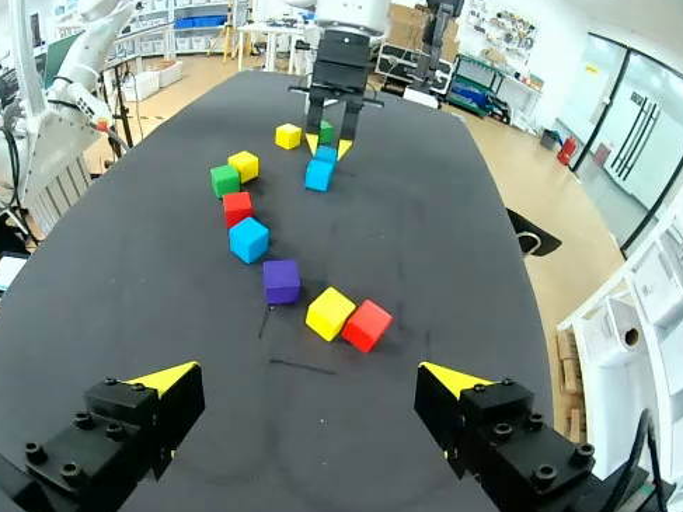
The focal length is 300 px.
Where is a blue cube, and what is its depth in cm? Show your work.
Location: (247, 234)
Endpoints: (235, 226), (263, 254)
Span in pixels = √((263 − 235)² + (254 − 226)²) = 40 px
True span ≈ 4.1 cm
Distance = focal length × true span ÷ span in pixels = 300 × 4.1 ÷ 40 = 30.8 cm
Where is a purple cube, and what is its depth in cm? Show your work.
Location: (281, 272)
Endpoints: (282, 261), (282, 303)
Span in pixels = 303 − 261 = 42 px
True span ≈ 3.9 cm
Distance = focal length × true span ÷ span in pixels = 300 × 3.9 ÷ 42 = 27.9 cm
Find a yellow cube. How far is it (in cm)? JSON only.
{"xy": [328, 312], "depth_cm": 24.8}
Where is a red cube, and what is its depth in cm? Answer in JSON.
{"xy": [362, 330], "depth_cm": 24.2}
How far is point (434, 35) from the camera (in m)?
1.730
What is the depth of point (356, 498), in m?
0.177
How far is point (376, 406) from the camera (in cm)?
23.0
